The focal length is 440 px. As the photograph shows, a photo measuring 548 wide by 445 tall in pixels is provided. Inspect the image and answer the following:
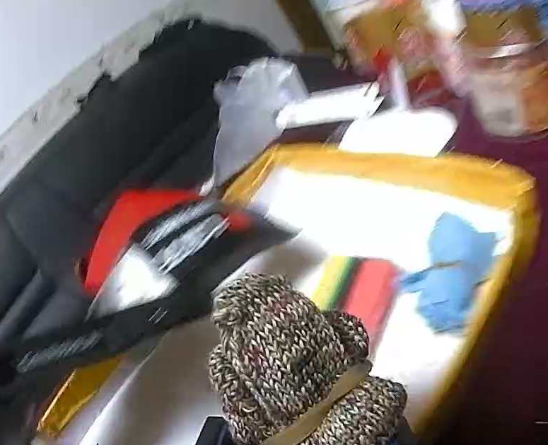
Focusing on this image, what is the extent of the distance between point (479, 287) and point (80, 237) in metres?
1.085

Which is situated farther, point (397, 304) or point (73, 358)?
point (397, 304)

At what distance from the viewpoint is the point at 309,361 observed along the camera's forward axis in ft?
0.329

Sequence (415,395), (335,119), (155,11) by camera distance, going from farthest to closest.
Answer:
1. (155,11)
2. (335,119)
3. (415,395)

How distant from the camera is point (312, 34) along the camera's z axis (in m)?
1.658

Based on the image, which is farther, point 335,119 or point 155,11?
point 155,11

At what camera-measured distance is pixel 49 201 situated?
1.078 m

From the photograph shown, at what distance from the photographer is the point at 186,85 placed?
1313 mm

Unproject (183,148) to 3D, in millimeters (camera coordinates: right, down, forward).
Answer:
(-268, -227, 1272)

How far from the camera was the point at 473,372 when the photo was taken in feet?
0.618

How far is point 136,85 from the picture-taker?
125.5cm

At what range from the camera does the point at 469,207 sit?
26.1 cm

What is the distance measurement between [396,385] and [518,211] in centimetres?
15.6

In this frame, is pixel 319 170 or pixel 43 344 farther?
pixel 319 170

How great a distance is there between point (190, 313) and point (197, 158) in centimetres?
105.2

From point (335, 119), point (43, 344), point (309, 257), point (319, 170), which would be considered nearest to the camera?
point (43, 344)

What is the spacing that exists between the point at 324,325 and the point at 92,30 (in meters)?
1.535

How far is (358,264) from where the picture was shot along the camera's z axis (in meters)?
0.264

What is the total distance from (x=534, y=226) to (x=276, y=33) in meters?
1.751

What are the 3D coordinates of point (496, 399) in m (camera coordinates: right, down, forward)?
(0.109, 0.082, 0.178)

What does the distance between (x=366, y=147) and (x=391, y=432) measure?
0.340 meters

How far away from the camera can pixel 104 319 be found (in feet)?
0.524

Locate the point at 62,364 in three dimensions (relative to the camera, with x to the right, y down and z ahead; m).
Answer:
(-0.081, 0.049, 0.144)
